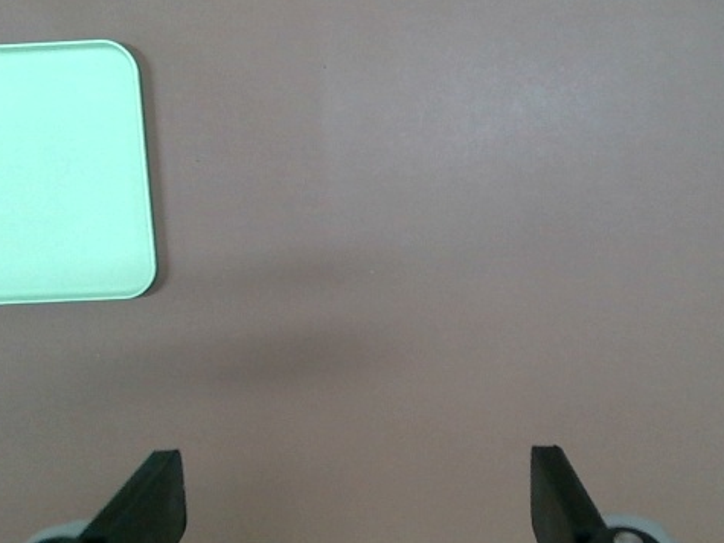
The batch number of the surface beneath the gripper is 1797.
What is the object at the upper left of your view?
It looks like a flat mint-green tray with rounded corners and a raised rim.
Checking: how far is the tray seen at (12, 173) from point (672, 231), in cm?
69.4 centimeters
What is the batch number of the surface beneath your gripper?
1797
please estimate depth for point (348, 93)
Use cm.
59.7 centimeters
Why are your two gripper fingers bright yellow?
They aren't yellow; the gripper fingers in view are black.
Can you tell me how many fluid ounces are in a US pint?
16 US fluid ounces
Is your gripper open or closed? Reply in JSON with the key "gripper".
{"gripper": "open"}
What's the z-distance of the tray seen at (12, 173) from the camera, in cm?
63.0 centimeters
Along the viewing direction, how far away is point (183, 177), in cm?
62.4 centimeters
